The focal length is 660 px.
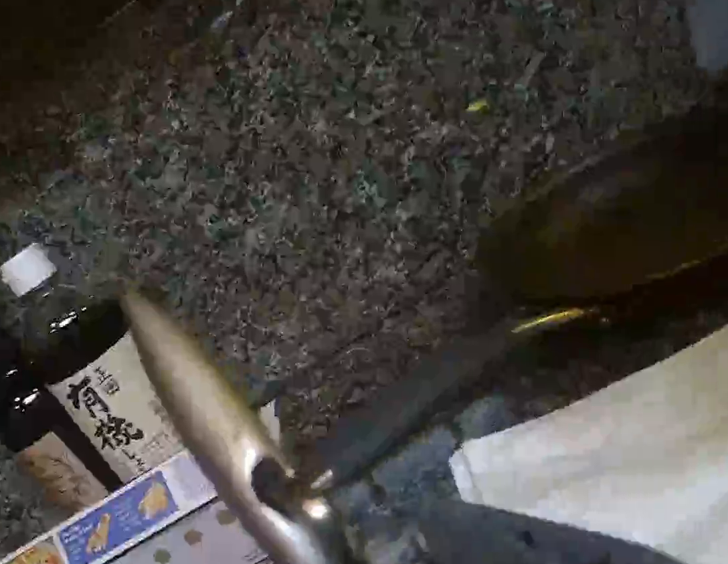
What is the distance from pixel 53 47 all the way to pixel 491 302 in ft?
1.175

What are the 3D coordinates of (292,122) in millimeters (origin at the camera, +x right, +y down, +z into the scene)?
(-48, -119, 487)

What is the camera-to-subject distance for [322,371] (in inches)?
20.09

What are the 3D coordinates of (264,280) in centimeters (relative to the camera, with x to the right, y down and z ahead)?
(-7.1, -0.2, 50.1)

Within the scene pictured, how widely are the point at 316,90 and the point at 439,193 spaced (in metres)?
0.125

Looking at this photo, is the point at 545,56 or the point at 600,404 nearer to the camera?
the point at 600,404

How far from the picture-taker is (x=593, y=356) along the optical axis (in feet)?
1.201

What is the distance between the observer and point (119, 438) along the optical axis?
1.220ft

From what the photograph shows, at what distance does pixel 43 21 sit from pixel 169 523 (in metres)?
0.350

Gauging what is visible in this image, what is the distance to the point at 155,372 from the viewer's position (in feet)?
0.314

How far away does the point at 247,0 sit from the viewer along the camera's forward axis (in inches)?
18.17

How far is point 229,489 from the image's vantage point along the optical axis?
0.283ft

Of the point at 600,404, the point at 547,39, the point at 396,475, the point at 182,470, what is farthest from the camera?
the point at 547,39

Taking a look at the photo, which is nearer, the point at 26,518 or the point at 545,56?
the point at 26,518

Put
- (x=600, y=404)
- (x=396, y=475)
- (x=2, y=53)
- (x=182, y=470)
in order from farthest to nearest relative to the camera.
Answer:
(x=2, y=53), (x=396, y=475), (x=182, y=470), (x=600, y=404)

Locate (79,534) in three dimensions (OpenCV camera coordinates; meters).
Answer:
(-0.143, 0.133, 0.309)

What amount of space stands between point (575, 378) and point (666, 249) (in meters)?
0.104

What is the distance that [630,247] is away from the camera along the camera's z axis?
0.420 metres

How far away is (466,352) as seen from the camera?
0.318 meters

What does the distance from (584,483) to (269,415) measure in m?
0.180

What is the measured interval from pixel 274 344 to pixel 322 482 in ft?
0.855

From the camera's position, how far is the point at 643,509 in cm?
20.6

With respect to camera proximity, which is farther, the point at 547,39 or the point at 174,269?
the point at 547,39
